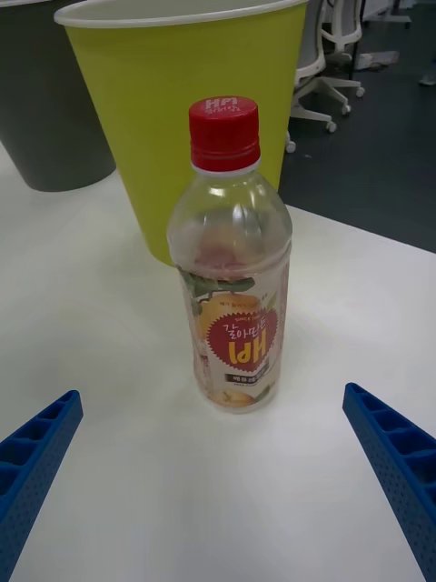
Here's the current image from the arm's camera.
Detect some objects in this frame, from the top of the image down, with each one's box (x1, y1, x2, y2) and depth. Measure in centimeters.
- yellow-green bucket: [55, 0, 305, 264]; 24.6 cm
- dark gray bucket: [0, 0, 115, 191]; 48.9 cm
- white office chair: [286, 0, 336, 153]; 226.6 cm
- white office chair: [322, 0, 365, 115]; 240.8 cm
- plastic bottle: [168, 96, 292, 413]; 16.8 cm

